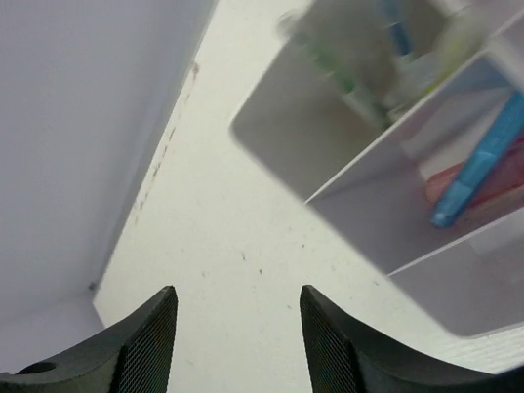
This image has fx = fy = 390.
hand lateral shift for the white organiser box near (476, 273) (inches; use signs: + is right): 6
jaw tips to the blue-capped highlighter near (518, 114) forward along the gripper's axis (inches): 3
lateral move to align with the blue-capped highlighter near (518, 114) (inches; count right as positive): 5
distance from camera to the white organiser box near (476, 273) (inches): 9
